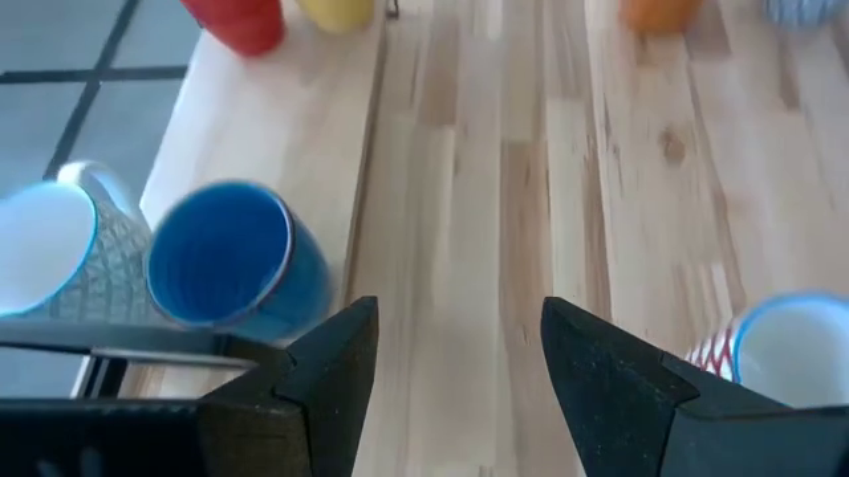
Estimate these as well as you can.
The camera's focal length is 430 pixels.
Q: The red-patterned white mug seen at (779,351) sits on which side of the fingers, left or right?
A: Right
Q: My hand camera: how far up or down to the red-patterned white mug seen at (779,351) from my aim? Report lengths in cm.
A: Down 10.3 cm
Q: am i left of the blue mug seen at (234,264)
Write 1 for yes and 0 for no.
A: 0
Q: how far ahead of the gripper tips is the red-patterned white mug seen at (779,351) along its axis
Report lengths in cm.
A: Approx. 13.5 cm
